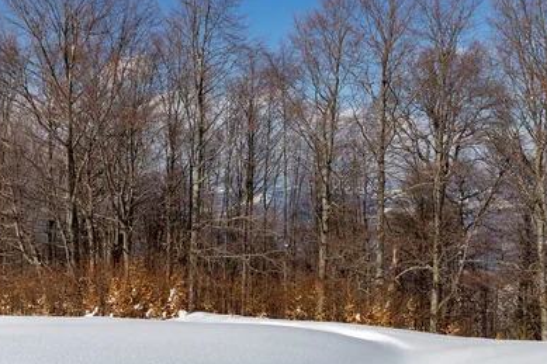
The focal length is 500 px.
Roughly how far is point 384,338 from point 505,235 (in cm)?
1535

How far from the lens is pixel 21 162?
13680 millimetres

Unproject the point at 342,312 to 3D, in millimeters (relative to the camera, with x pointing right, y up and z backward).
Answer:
(1530, -2923, -11189)

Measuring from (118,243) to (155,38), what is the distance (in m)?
7.00

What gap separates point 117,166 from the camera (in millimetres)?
14691

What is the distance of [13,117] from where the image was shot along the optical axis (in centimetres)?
1342

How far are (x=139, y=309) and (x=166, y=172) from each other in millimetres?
8853

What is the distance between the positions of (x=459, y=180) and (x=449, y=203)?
2.19 m

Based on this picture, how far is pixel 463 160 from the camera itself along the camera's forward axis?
15.1 m

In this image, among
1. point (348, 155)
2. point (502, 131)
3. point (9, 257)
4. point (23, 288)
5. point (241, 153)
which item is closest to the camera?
point (23, 288)

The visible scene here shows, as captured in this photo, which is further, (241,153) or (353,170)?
(241,153)

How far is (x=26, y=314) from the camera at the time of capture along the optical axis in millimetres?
10705

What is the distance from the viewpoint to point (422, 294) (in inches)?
680

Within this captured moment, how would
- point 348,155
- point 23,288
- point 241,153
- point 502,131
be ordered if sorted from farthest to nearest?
point 241,153, point 348,155, point 502,131, point 23,288

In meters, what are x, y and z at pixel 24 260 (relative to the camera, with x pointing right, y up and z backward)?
(-7.34, -2.32, -14.31)

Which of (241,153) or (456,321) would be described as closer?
(456,321)

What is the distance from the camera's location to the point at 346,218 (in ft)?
67.3

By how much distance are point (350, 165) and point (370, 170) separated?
1.25 meters

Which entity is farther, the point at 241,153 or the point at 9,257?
the point at 241,153

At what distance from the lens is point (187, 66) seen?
520 inches

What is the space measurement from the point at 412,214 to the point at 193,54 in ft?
40.1

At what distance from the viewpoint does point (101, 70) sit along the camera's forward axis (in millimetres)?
12612

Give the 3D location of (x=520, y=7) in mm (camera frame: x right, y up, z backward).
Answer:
(5624, 3960, -12077)
